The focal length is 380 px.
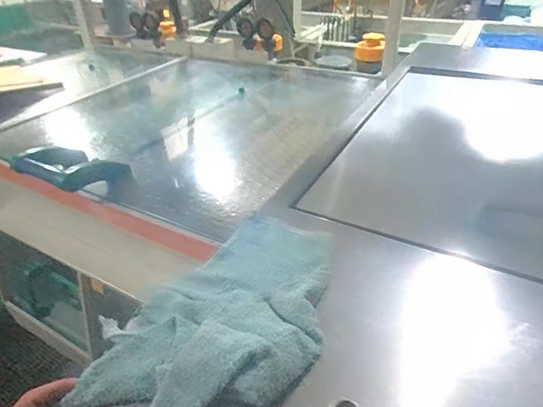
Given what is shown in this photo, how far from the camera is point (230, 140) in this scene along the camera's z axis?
3.975 ft

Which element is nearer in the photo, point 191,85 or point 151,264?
point 151,264

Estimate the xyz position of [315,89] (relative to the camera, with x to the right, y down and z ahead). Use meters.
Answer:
(0.159, -0.408, 1.357)

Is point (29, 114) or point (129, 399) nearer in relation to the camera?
point (129, 399)

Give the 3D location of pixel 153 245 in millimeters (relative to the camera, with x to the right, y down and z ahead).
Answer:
(-329, 116, 1053)

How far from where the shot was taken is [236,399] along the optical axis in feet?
1.147

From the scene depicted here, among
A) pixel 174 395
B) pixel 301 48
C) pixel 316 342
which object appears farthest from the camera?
pixel 301 48

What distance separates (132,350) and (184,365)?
0.067 meters

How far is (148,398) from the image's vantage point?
356mm

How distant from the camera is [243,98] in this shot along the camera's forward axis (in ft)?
4.091

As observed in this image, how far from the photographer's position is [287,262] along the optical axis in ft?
1.622

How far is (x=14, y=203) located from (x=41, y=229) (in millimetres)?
97

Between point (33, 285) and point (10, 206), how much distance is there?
22.7 centimetres

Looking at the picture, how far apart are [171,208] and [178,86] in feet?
2.898

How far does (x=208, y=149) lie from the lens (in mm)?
1167

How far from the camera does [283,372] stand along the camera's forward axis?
35.5 cm

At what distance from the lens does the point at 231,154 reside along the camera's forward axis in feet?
4.045

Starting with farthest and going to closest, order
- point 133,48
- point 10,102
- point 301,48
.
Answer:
point 301,48 > point 133,48 > point 10,102

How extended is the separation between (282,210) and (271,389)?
1.002 ft

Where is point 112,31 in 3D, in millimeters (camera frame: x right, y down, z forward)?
(-807, -872, 1916)

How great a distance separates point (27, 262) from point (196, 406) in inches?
34.83

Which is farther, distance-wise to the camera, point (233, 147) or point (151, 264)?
point (233, 147)

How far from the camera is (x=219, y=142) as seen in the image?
46.74 inches
